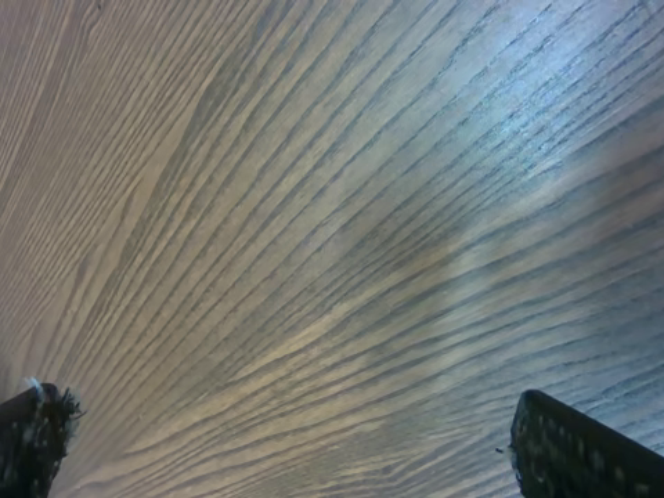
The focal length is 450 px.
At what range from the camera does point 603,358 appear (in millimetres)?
159

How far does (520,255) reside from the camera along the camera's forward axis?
0.165m

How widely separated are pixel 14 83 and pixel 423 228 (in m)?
0.293

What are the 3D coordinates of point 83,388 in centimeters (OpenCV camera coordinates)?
(-18.7, 10.5, 32.3)

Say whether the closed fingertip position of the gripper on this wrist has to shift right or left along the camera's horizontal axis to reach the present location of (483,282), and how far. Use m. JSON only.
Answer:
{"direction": "right", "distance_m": 0.064}

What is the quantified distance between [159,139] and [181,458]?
201 millimetres

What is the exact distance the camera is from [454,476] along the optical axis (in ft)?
0.639

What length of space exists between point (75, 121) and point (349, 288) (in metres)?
0.203

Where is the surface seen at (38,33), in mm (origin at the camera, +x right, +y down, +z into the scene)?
(-184, -135, 265)

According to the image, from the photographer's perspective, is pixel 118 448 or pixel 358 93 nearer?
pixel 358 93

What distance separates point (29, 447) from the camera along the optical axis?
73 mm

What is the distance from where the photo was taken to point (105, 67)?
243 millimetres

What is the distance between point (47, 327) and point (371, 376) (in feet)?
0.885

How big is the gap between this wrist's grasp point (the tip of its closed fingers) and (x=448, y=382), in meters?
0.110

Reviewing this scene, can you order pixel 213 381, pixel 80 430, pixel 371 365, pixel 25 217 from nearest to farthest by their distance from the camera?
1. pixel 371 365
2. pixel 213 381
3. pixel 25 217
4. pixel 80 430

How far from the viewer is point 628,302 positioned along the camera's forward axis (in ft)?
0.500

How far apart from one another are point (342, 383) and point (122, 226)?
16.1 cm

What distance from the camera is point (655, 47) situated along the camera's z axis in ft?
0.447

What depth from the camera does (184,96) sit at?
22.0 centimetres

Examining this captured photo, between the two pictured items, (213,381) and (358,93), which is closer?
(358,93)

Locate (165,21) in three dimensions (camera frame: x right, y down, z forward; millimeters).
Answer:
(-83, -113, 216)

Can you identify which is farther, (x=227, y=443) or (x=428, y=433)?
(x=227, y=443)

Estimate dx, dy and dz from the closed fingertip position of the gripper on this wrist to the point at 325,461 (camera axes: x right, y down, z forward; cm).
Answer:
(0.4, 7.3, 13.2)

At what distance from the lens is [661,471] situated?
0.065 m

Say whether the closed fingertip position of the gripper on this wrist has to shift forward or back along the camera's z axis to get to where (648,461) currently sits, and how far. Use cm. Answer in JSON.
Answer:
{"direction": "back", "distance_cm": 2.7}

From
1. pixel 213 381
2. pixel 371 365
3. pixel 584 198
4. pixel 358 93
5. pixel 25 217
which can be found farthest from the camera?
pixel 25 217
